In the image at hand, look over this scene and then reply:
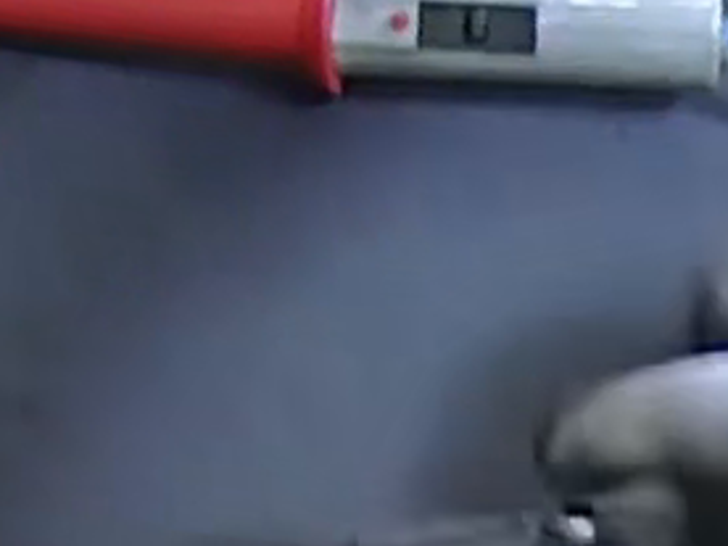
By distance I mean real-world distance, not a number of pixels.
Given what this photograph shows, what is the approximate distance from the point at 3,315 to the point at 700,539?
0.187m

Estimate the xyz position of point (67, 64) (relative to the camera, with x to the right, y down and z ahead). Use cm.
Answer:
(-8.6, -6.1, 54.4)

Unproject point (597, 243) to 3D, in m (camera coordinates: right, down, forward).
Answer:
(0.063, -0.008, 0.498)

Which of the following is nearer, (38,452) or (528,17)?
(38,452)

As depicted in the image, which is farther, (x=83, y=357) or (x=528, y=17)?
(x=528, y=17)

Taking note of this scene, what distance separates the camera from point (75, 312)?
465 mm

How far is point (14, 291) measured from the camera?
0.472 meters

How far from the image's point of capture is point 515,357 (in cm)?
45.6

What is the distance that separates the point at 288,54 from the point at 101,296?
98 mm

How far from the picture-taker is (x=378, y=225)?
498 millimetres

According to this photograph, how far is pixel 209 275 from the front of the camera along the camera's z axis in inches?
18.67

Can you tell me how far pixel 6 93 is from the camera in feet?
1.748

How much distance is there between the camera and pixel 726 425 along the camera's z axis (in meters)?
0.338

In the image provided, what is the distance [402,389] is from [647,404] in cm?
10.8

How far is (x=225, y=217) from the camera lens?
1.606ft

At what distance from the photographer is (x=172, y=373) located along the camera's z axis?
45.1cm

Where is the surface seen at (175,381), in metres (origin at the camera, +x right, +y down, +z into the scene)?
(-0.045, 0.026, 0.449)

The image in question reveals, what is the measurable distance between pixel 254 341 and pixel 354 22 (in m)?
0.103

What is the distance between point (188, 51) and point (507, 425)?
167 mm

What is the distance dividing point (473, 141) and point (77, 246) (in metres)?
0.120

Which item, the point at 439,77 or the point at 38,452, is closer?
the point at 38,452
